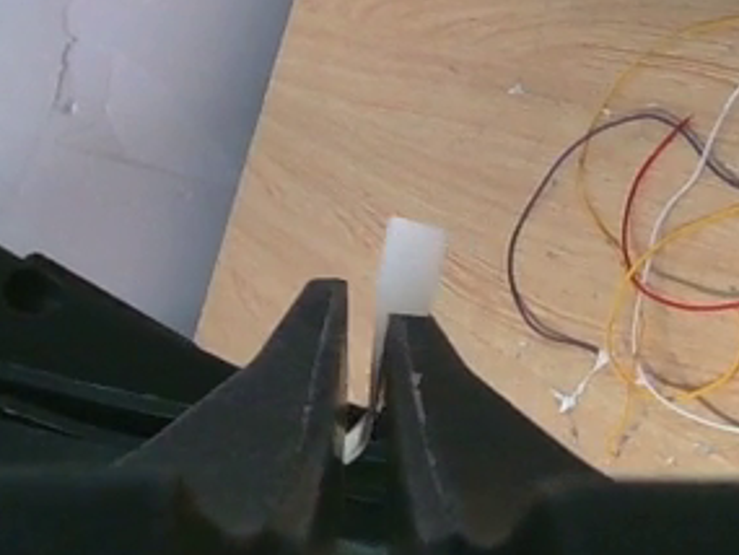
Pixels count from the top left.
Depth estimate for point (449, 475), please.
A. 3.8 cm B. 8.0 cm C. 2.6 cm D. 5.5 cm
B

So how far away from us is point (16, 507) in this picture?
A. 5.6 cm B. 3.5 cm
B

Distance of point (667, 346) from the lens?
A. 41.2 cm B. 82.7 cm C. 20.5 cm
A

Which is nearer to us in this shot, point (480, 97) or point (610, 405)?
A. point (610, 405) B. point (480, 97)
A

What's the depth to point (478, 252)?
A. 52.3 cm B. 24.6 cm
A

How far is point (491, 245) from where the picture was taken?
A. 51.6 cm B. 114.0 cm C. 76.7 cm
A

